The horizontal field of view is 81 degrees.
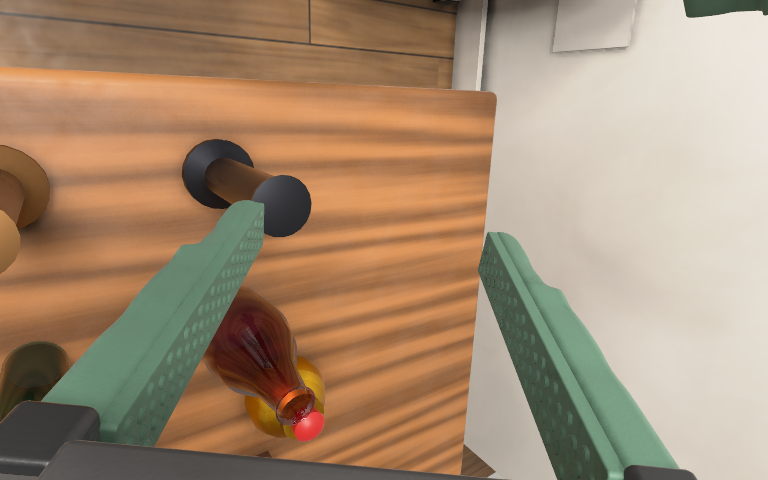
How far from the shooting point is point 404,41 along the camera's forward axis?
4.398ft

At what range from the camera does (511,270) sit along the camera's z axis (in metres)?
0.140

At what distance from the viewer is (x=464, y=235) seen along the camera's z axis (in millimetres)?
594

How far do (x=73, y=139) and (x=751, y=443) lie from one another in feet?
4.230

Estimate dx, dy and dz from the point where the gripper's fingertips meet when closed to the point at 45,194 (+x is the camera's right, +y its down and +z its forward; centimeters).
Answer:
(-23.8, -3.2, 15.5)

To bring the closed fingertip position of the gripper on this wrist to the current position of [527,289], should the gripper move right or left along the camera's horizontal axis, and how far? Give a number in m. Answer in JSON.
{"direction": "right", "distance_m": 0.045}

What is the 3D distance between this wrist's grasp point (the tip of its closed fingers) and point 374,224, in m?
0.339

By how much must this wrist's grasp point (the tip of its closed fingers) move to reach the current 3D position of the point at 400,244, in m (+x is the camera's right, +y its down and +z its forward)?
(0.023, 0.006, 0.368)

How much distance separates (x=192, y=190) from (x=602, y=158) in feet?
3.456

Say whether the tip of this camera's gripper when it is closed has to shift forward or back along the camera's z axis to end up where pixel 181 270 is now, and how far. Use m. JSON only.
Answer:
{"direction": "back", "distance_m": 0.054}

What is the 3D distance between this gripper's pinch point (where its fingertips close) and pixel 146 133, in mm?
277

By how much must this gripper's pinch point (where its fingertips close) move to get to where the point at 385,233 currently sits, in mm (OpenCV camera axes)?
(5, -7, 351)

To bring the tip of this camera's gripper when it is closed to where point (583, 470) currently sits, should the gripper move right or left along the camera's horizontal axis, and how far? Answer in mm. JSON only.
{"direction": "right", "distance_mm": 41}

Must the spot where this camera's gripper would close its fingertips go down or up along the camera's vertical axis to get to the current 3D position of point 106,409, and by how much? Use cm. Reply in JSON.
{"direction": "down", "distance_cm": 2.9}

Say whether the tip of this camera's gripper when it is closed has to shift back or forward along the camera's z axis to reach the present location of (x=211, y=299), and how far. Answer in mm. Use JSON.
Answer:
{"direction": "back", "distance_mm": 55}

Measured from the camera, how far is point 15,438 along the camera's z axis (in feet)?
0.212

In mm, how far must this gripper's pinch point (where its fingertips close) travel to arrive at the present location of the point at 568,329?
77

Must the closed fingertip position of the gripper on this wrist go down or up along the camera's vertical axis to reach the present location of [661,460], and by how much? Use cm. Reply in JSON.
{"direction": "down", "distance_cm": 4.0}

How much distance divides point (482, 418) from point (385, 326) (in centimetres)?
127.4

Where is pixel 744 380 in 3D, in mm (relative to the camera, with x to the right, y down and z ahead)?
(759, 296, 956)
